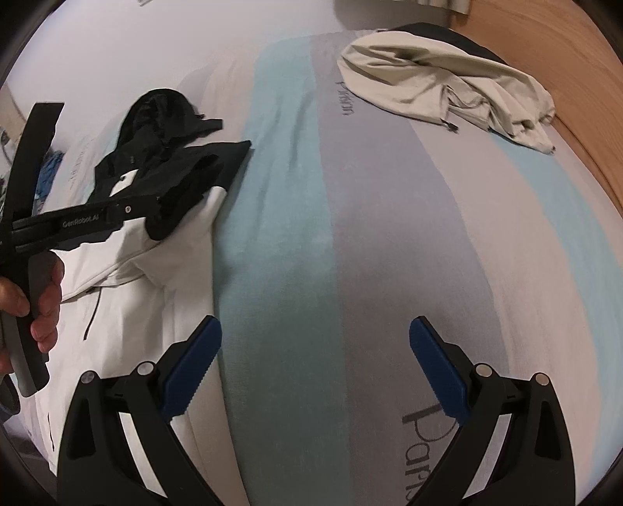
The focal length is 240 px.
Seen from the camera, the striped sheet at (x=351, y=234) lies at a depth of 24.6 cm.
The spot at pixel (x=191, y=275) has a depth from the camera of 22.7 cm.
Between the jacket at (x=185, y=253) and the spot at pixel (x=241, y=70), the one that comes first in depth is the jacket at (x=185, y=253).
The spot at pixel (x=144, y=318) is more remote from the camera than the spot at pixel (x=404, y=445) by 8.5 cm.
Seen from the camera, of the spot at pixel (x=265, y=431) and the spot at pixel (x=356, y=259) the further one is the spot at pixel (x=356, y=259).
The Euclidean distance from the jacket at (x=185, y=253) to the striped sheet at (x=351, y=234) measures 18.1 cm.
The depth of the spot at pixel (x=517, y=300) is 17.3 cm.
